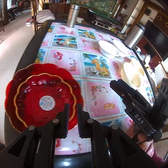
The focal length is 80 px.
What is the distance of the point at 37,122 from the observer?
161 mm

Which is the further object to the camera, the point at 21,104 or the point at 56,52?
the point at 56,52

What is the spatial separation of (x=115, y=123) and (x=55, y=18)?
63.75 inches

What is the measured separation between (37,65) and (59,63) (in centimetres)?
10.3

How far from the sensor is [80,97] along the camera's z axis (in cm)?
20.9

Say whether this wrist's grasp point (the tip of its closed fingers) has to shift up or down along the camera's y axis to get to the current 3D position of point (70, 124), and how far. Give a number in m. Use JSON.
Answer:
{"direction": "down", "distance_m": 0.058}

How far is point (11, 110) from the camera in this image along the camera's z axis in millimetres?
120

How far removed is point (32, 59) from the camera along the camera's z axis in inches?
9.95

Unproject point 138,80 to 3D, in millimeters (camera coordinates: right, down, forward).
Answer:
(301, -17, 361)

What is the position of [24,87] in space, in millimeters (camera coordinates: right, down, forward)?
(-161, 8, 172)

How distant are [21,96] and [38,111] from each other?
0.208ft

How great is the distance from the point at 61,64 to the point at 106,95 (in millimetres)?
205

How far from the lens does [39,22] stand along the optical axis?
904 mm

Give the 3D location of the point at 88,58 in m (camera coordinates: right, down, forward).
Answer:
(0.020, -0.117, 0.350)

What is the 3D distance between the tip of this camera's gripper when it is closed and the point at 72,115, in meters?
0.075

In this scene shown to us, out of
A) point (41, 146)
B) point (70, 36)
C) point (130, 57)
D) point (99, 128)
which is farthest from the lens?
point (130, 57)

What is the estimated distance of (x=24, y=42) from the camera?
1222mm

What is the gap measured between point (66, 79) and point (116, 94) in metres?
0.210

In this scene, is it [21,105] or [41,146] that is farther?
[21,105]

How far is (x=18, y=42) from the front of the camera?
1.173 metres

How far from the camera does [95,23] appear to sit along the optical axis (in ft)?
5.727

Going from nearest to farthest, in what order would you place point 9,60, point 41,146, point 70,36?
1. point 41,146
2. point 70,36
3. point 9,60

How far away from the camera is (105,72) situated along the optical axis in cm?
34.1

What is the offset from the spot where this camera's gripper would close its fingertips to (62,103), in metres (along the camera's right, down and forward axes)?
(-0.042, 0.019, 0.089)

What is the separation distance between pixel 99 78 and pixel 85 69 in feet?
0.221

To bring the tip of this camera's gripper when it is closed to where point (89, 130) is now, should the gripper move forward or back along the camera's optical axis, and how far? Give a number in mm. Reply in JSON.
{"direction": "back", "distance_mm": 57}

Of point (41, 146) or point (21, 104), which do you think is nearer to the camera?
point (41, 146)
